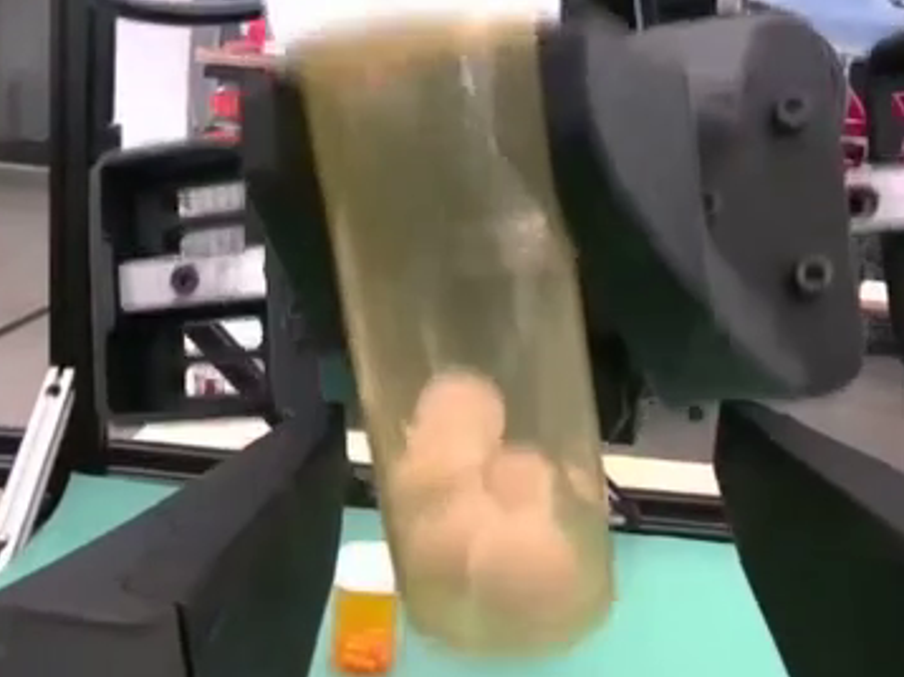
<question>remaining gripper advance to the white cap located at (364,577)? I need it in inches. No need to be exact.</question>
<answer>12 inches</answer>
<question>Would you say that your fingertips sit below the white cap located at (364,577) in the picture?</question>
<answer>no</answer>
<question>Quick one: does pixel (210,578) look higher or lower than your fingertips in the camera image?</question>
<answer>lower</answer>
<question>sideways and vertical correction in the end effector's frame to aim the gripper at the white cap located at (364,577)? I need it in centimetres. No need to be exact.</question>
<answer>left 6 centimetres, down 27 centimetres</answer>
